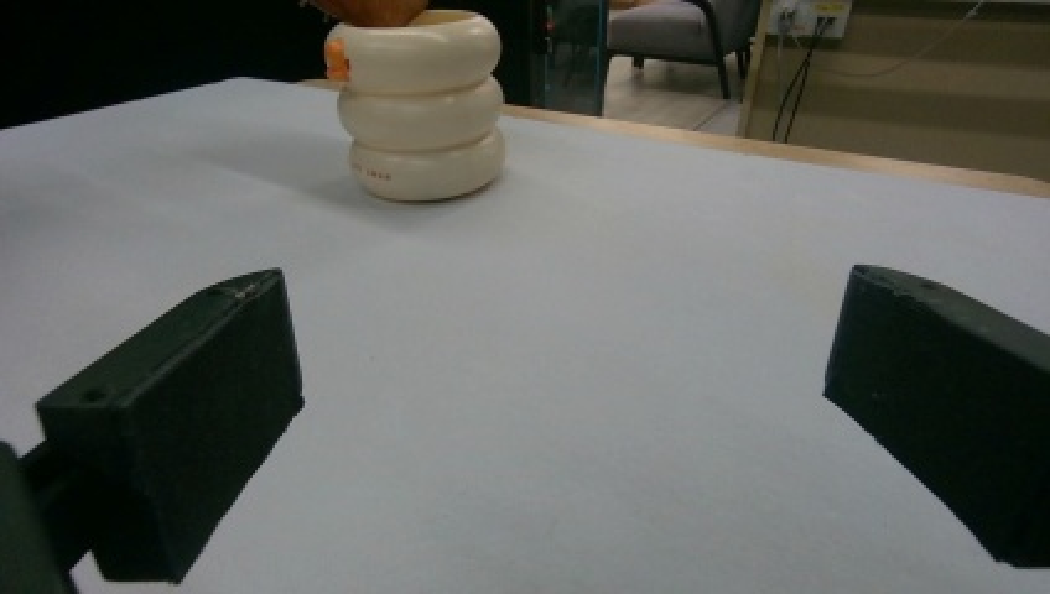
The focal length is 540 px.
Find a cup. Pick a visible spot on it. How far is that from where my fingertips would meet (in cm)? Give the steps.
Where the fingertips would meet: at (566, 328), depth ≈ 11.2 cm
Cup: at (417, 107), depth ≈ 30.3 cm
Ahead = object depth - fingertip depth = 30.3 - 11.2 = 19.1 cm
Right of the fingertips ≈ -6.9 cm
Down from the fingertips ≈ -11.3 cm
Distance = √(ahead² + right² + down²) = √(19.1² + (-6.9)² + (-11.3)²) = 23.2 cm
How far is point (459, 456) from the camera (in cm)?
17.5
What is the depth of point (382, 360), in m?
0.217
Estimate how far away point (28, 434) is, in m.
0.188
